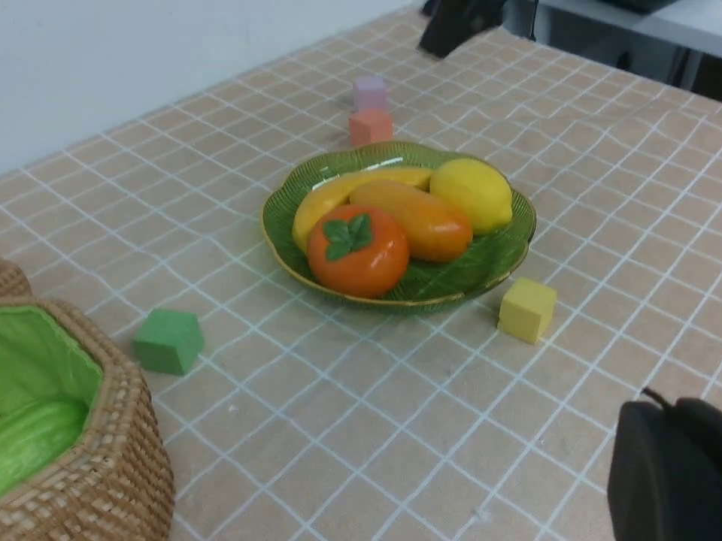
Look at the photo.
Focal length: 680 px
- From this vantage point, how far off is pixel (662, 291)? Use centimetres. Return JSON.
- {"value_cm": 61.2}
- From the camera's point of view, which is nearer: pixel (704, 358) or pixel (118, 32)? Return JSON.
- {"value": "pixel (704, 358)"}
- Estimate depth: pixel (179, 356). Use centimetres. Return JSON.
- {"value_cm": 52.3}
- What distance separates pixel (176, 82) from the camera? Use centimetres. Return JSON.
- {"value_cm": 89.0}
- How far off is pixel (715, 154) from whoever took this picture? Use centimetres. Return JSON.
- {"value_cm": 80.1}
